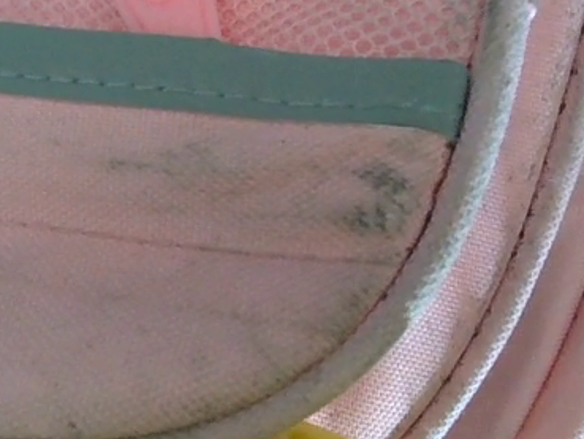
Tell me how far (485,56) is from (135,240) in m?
0.049

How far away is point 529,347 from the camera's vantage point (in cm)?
15.8

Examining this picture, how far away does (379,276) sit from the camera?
3.02 inches

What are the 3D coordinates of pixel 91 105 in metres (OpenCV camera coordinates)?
(-0.027, -0.015, 0.081)

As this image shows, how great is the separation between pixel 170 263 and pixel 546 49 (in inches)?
3.19

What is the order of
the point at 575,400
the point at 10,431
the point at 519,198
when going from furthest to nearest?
the point at 575,400 > the point at 519,198 > the point at 10,431

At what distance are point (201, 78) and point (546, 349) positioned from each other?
0.385ft

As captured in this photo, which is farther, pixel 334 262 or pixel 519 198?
pixel 519 198

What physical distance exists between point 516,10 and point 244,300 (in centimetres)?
4.9

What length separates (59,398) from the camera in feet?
0.227

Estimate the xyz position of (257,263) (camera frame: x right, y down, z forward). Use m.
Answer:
(-0.005, 0.006, 0.078)

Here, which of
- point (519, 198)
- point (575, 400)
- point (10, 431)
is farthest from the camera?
point (575, 400)

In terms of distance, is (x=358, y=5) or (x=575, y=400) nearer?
(x=358, y=5)

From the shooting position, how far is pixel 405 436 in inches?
4.87

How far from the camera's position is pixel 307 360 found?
0.074 m

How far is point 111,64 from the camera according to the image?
0.081 metres

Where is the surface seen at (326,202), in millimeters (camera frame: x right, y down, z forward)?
(4, -2, 79)

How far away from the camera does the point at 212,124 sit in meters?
0.081

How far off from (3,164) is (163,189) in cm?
2.2

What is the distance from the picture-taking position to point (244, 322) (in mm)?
75

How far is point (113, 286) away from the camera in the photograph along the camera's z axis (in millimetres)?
76

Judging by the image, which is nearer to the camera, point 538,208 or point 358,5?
point 358,5

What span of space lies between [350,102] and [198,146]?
0.067ft
